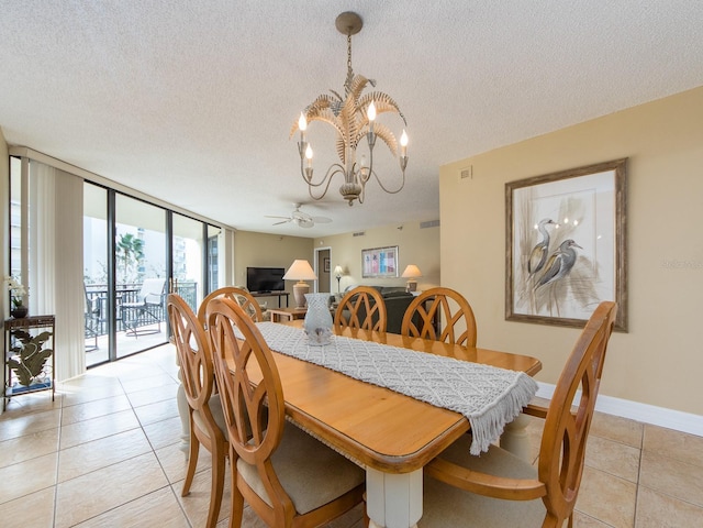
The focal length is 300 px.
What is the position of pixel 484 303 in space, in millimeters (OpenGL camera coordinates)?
(1315, -384, -2996)

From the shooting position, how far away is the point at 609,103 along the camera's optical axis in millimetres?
2164

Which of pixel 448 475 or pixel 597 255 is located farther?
pixel 597 255

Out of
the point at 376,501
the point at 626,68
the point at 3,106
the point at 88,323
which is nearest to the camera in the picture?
the point at 376,501

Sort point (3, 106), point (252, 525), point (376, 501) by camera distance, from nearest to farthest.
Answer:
point (376, 501), point (252, 525), point (3, 106)

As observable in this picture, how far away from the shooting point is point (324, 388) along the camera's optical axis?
1.02m

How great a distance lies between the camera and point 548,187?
259 cm

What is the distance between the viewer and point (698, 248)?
202cm

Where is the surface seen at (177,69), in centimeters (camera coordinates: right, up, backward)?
(-101, 112, -176)

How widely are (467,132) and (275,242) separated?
21.9 ft

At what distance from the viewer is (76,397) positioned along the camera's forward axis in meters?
2.68

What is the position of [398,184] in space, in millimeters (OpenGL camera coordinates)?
(624, 1064, -4062)

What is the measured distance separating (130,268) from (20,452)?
2.63 meters

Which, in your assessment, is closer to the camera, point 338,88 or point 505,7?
point 505,7

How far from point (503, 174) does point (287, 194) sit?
2869 mm

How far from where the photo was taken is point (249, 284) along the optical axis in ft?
25.6

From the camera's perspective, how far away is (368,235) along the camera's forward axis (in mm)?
7781

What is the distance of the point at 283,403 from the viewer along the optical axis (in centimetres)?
82

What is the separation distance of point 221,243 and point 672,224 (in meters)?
7.30

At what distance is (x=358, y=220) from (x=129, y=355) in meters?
4.55

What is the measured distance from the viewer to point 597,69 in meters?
1.79

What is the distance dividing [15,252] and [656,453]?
16.8 ft

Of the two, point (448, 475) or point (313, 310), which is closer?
point (448, 475)
